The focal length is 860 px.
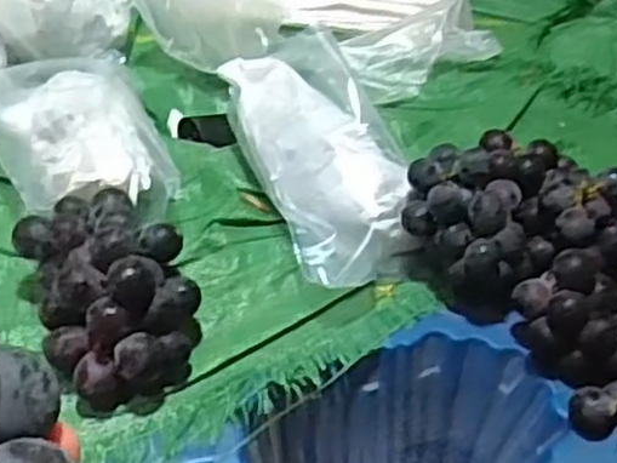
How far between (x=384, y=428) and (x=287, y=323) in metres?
0.12

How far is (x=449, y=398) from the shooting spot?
2.279ft

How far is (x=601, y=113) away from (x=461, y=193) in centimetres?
33.6

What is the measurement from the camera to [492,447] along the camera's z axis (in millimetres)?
683

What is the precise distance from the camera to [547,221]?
0.68m

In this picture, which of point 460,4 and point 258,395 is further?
point 460,4

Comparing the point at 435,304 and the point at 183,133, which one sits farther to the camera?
the point at 183,133

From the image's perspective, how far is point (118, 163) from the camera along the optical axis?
2.165 ft

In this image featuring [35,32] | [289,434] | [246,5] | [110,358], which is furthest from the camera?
[246,5]

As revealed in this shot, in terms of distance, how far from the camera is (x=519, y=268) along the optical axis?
0.67 metres

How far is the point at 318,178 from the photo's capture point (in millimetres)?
705

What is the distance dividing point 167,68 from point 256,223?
28.2 centimetres

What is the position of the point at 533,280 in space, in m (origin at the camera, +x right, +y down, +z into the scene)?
(0.172, 0.037, 0.652)

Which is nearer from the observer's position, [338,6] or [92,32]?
[92,32]

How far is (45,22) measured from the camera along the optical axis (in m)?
0.82

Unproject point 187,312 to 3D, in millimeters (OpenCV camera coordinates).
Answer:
(-86, 57, 616)

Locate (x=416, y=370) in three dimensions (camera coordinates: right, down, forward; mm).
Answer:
(85, 110, 678)

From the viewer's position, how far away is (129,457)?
575 mm

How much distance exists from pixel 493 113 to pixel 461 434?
342 mm

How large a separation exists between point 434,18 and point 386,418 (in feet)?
1.50

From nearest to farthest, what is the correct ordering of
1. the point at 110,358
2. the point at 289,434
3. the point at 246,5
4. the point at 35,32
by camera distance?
1. the point at 110,358
2. the point at 289,434
3. the point at 35,32
4. the point at 246,5

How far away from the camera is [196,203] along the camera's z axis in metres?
0.74

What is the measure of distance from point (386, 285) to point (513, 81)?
1.088 ft
